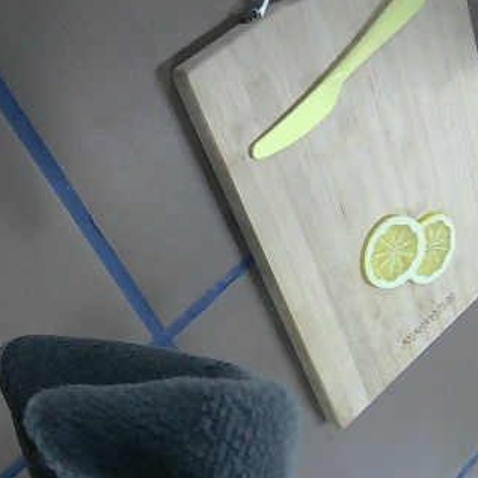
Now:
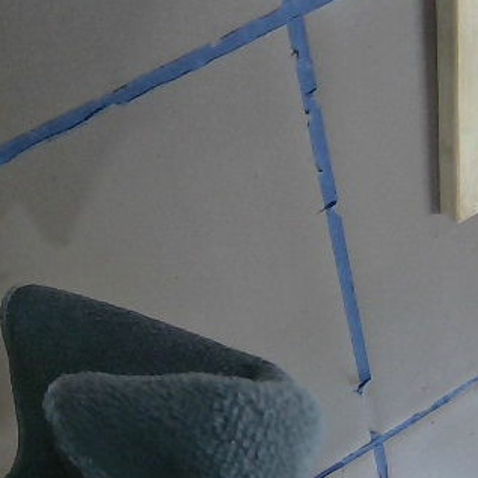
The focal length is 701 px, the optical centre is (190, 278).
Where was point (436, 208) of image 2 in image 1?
[323, 420]
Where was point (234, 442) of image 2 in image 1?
moved
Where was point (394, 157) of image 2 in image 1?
hidden
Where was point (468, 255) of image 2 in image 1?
[364, 442]
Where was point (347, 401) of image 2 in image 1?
out of view
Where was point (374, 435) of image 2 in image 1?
out of view
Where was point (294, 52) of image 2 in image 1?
hidden
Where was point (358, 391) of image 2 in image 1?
out of view
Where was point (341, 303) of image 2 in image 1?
out of view
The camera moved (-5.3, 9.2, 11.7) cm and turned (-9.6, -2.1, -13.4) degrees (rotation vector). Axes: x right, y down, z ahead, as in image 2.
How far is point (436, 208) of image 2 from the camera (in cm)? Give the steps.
Same point in image 1: (323, 420)
Lens distortion: small
Without the rotation = (323, 420) rotated by (9.6, 2.1, 13.4) degrees = (324, 332)
Shift in y = 332 - 208 = 124 px
Pixels from centre = 332 - 278 = 54 px
Depth = (focal length × move down - pixels from centre × move ahead) / shift = (701 × 9.2 - 54 × 11.7) / 124 = (6449.2 - 631.8) / 124 = 5817.4 / 124 = 46.9 cm
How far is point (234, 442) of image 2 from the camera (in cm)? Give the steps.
Same point in image 1: it moved, so can't triangulate
Estimated depth ≈ 15.5 cm
